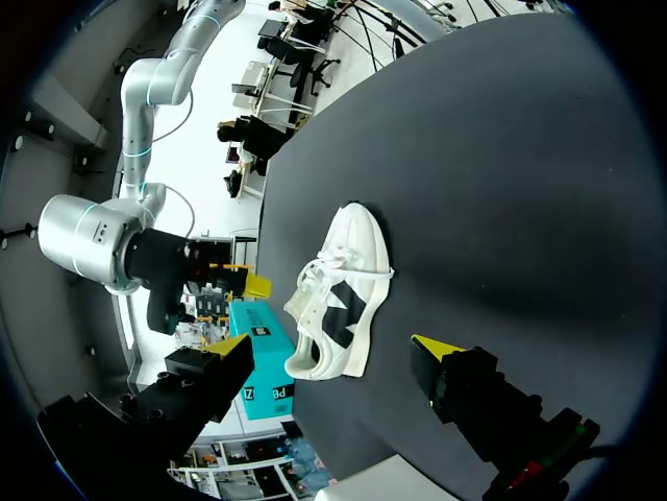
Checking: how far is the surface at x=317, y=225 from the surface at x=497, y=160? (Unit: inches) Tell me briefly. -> distance from the surface at x=317, y=225 to the surface at x=497, y=160 is roughly 15.8 in
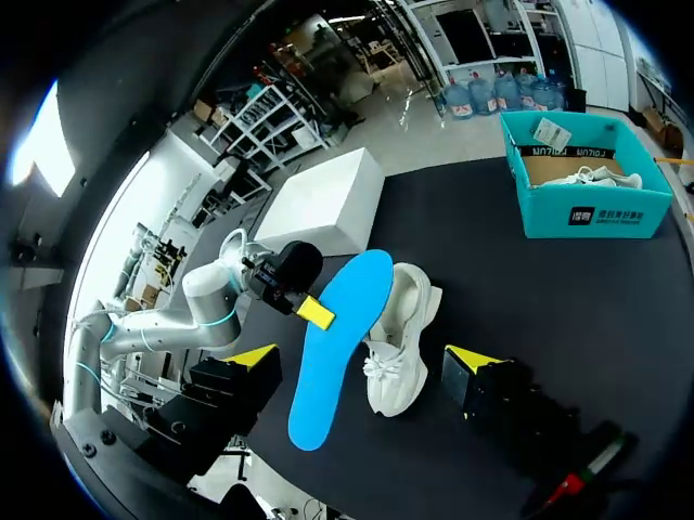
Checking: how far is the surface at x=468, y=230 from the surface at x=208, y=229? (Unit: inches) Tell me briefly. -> distance from the surface at x=468, y=230 to the surface at x=208, y=229 is roughly 91.1 in
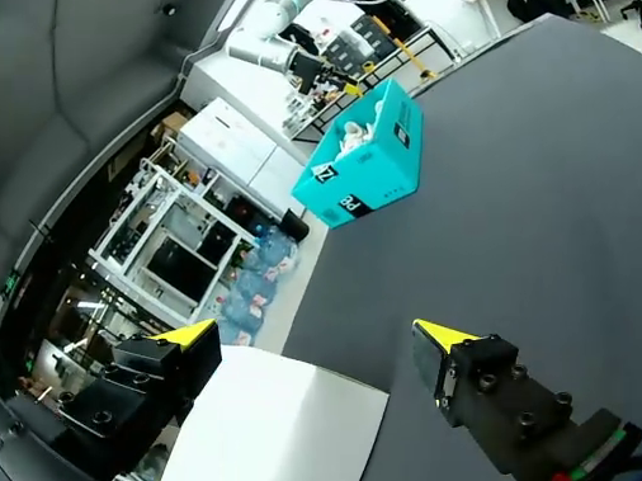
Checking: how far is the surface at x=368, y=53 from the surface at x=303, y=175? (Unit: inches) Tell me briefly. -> distance from the surface at x=368, y=53 to the surface at x=303, y=175 is roughly 99.0 in
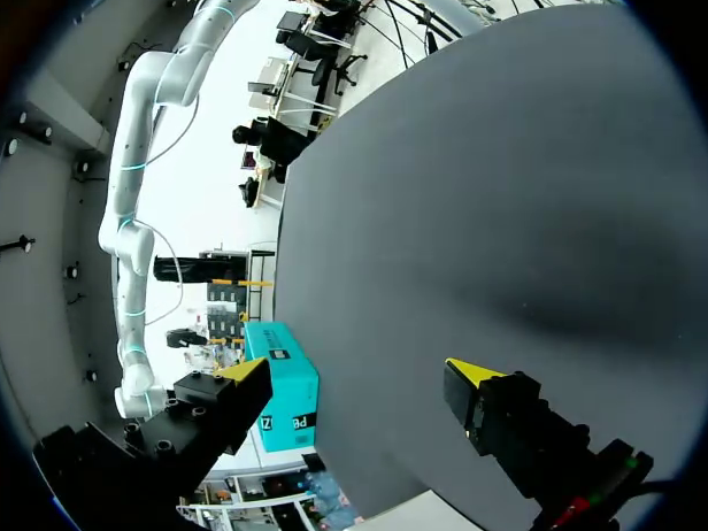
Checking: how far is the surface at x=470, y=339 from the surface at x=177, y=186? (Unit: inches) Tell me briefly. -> distance from the surface at x=470, y=339 to the surface at x=177, y=186 is roughly 138.9 in
